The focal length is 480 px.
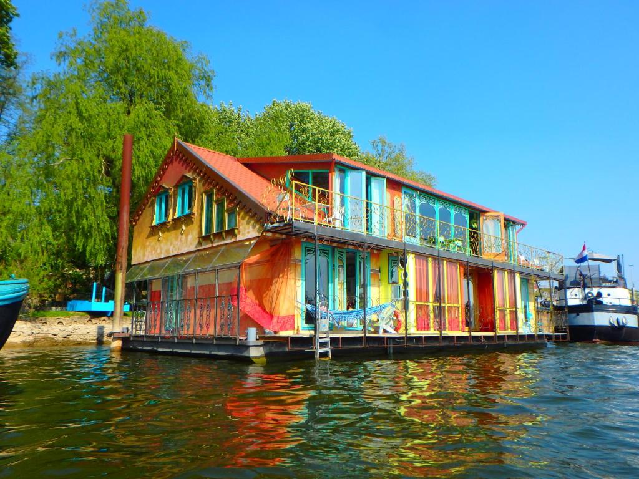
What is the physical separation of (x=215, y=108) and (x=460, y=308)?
90.3 feet

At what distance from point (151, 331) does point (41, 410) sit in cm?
1289

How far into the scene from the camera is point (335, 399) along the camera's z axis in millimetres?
7914

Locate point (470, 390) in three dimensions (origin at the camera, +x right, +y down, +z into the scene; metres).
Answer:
(2.78, 2.79, 8.90)

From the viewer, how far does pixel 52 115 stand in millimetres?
23547

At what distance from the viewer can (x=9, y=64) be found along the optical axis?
22609 mm

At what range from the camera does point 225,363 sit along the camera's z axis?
1372 centimetres

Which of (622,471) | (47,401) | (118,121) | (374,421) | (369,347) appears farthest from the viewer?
(118,121)

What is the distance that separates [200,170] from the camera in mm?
19297

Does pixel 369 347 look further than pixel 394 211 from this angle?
No

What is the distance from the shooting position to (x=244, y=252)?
14883 millimetres

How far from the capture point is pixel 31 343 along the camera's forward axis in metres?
21.4

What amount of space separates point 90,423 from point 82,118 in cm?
2106

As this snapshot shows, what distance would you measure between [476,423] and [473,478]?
7.18 ft

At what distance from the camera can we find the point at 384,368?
12539mm

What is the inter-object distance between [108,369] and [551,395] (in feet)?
33.8

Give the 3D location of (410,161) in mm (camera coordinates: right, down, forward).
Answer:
(9152, -7777, 48281)

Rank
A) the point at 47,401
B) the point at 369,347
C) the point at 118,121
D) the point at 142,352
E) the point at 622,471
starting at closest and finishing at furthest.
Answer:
1. the point at 622,471
2. the point at 47,401
3. the point at 369,347
4. the point at 142,352
5. the point at 118,121

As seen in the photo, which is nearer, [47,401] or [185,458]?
[185,458]

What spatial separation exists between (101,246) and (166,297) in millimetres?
4917

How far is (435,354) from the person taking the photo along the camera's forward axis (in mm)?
17547

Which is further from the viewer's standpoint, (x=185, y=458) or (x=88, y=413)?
(x=88, y=413)

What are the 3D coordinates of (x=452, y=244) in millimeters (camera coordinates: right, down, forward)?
(5916, 209, 21516)
